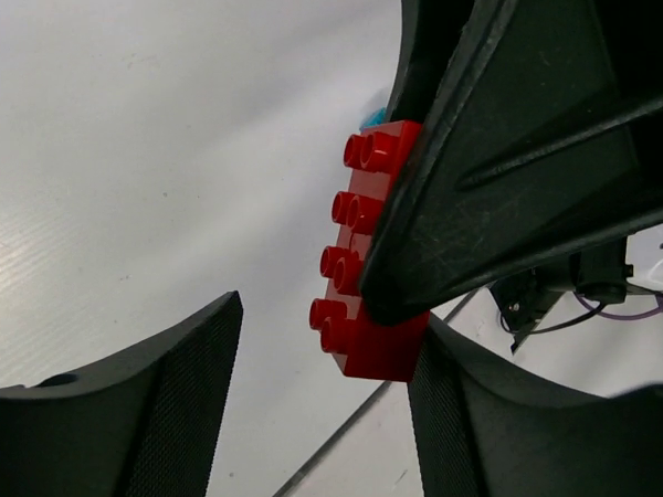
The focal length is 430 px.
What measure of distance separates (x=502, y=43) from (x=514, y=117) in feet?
0.05

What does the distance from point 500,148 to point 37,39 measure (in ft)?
1.24

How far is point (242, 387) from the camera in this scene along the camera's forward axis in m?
0.39

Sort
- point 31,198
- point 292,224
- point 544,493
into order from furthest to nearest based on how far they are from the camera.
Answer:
point 292,224
point 31,198
point 544,493

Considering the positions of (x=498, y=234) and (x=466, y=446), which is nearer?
(x=466, y=446)

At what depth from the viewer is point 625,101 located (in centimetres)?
8.8

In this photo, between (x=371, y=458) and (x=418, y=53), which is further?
(x=371, y=458)

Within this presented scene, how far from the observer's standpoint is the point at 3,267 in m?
0.31

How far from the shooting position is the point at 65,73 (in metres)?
0.34

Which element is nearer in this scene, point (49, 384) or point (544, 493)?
point (544, 493)

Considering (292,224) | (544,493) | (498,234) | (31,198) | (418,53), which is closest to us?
(544,493)

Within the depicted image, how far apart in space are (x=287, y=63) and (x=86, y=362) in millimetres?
324

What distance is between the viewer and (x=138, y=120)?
360 mm

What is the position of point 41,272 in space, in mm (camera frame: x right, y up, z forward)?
(-216, -18, 321)

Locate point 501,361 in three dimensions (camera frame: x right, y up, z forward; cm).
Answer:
(3.6, -2.4, 9.0)

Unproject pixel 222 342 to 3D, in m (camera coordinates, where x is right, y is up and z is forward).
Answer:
(-0.032, -0.028, 0.127)

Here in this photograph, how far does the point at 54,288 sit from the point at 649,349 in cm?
88.8

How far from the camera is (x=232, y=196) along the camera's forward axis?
1.298ft

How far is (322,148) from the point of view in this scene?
0.45 metres

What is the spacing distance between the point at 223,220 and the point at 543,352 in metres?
0.49

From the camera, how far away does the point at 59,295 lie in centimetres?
32.5

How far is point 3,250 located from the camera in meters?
0.31

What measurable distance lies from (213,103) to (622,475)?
40.7 centimetres
